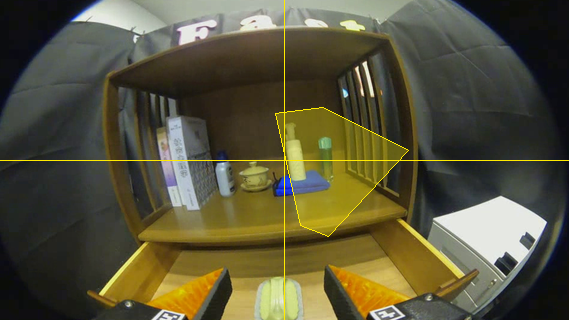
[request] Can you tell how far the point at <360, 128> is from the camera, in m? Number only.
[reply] 0.496
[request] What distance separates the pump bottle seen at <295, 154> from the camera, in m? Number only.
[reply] 0.544
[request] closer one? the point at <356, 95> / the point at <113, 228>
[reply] point at <356, 95>
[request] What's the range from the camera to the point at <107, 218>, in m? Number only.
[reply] 0.590
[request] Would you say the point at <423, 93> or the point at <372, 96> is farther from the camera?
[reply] point at <423, 93>
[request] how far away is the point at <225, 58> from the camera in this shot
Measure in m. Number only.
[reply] 0.346
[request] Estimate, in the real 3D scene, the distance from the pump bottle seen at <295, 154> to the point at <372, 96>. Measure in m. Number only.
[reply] 0.272
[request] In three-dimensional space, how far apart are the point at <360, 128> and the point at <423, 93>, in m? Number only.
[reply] 0.822
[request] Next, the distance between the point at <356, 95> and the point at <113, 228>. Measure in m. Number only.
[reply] 1.136
